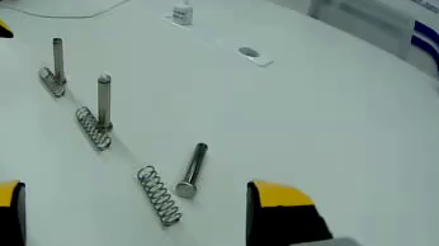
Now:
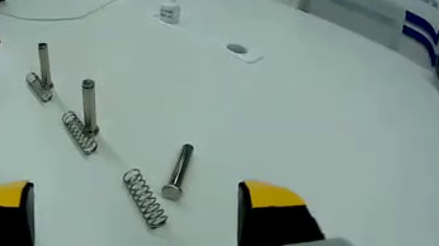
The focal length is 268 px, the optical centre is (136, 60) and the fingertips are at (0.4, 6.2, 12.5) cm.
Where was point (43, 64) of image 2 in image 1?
[57, 59]
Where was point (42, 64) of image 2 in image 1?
[56, 59]
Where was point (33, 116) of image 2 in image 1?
[45, 110]
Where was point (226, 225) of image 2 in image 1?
[235, 223]
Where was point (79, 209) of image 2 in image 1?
[90, 205]
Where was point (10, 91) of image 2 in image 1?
[23, 86]
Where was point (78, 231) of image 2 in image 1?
[88, 227]
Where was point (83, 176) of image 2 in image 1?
[94, 173]
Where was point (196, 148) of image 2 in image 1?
[209, 147]
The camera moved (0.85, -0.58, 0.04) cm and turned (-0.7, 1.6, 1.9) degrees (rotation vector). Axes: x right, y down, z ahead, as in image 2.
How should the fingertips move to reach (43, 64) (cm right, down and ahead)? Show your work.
Match in image 1: (57, 59)
Lens distortion: small
With the camera's turn undone = (57, 59) rotated by (0.7, -1.6, -1.9) degrees = (49, 58)
Disparity in x = 49 - 43 = 6 px, too small to triangulate
Depth ≈ 30.2 cm
Right of the camera ≈ -10.9 cm
Down from the camera ≈ 0.4 cm
From the fingertips = (right, down, depth) - fingertips = (-10.9, 0.4, 30.2) - (0.4, 6.2, 12.5) = (-11.3, -5.8, 17.7) cm
If I closed now, would that point be between the fingertips? no
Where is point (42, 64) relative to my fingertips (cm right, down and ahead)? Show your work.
Match in image 1: (56, 59)
Lens distortion: small
With the camera's turn undone = (56, 59) rotated by (0.7, -1.6, -1.9) degrees = (48, 59)
Disparity in x = 48 - 42 = 6 px, too small to triangulate
Depth ≈ 30.2 cm
Right of the camera ≈ -11.1 cm
Down from the camera ≈ 0.4 cm
From the fingertips = (right, down, depth) - fingertips = (-11.1, 0.4, 30.2) - (0.4, 6.2, 12.5) = (-11.5, -5.8, 17.7) cm
If I closed now, would that point be between the fingertips? no
